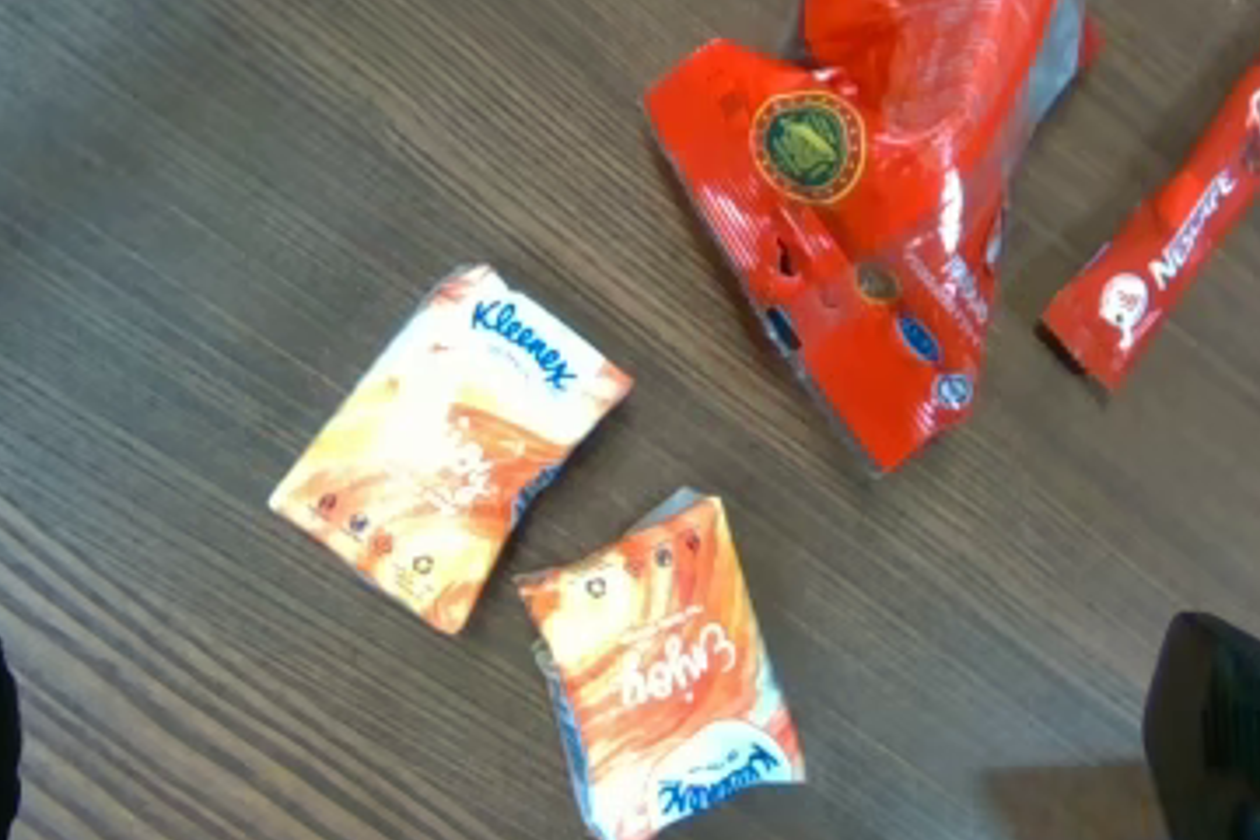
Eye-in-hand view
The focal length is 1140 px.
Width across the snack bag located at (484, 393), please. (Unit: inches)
Close to 1.9 inches.
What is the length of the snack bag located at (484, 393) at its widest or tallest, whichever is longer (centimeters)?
7.0 centimeters.
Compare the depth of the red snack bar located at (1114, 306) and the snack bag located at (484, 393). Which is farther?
I'd go with the red snack bar.
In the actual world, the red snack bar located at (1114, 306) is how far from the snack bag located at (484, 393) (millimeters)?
I get 189 millimeters.
